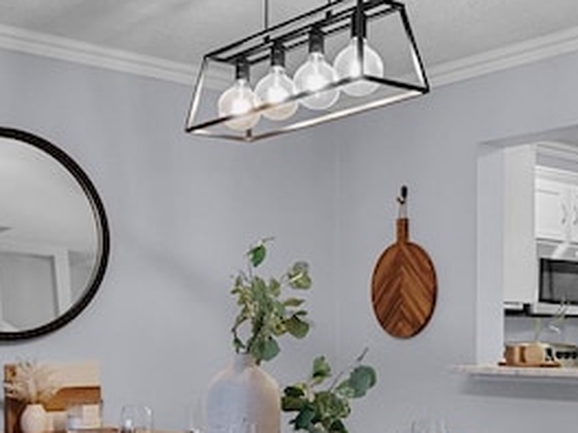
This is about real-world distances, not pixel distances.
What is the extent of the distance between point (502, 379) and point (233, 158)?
162cm

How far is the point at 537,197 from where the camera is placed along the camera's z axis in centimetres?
593

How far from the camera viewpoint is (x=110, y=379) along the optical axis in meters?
4.55

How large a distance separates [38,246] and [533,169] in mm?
2250

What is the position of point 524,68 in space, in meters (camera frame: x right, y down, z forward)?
(0.98, -0.61, 4.39)

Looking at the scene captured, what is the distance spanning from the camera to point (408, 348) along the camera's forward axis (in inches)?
190

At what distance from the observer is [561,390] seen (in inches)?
162

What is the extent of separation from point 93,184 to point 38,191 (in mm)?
240

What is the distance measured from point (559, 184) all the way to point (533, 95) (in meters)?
1.82

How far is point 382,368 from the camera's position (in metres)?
4.95

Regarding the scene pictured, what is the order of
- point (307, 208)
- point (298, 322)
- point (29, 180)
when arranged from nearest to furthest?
1. point (298, 322)
2. point (29, 180)
3. point (307, 208)

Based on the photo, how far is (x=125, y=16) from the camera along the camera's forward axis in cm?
417

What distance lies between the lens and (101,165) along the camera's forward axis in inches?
182

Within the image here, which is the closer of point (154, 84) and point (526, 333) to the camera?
point (154, 84)

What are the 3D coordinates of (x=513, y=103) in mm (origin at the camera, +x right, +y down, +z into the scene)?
(939, -473, 4417)

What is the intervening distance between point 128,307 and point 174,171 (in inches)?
25.3

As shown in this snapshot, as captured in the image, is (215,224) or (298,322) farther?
(215,224)

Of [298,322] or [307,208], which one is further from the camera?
[307,208]

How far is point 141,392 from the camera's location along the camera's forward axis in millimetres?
4628

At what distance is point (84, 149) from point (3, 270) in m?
0.63

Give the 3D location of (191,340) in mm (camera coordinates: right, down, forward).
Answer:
(-433, 557, 4811)

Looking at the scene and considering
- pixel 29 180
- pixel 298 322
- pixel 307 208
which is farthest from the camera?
pixel 307 208

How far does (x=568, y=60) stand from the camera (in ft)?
13.8
